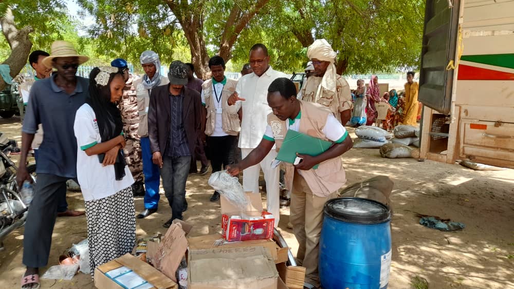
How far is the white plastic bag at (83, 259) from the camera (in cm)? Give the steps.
Opposite edges: (81, 240), (87, 274)
Real span: about 30.8 cm
Span in the image = sqrt((87 - 81)^2 + (274 - 240)^2) = 35 px
Focal length: about 390 px
Distance from the camera = focal length * real span / span in the image = 390 * 30.8 / 35 = 343.2 cm
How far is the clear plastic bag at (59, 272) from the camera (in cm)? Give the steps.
Opposite edges: (43, 274), (77, 272)
Real span: about 29.6 cm
Span in the image = sqrt((77 - 43)^2 + (274 - 272)^2) = 34 px
Distance from the camera = focal length * real span / span in the image = 390 * 29.6 / 34 = 339.5 cm
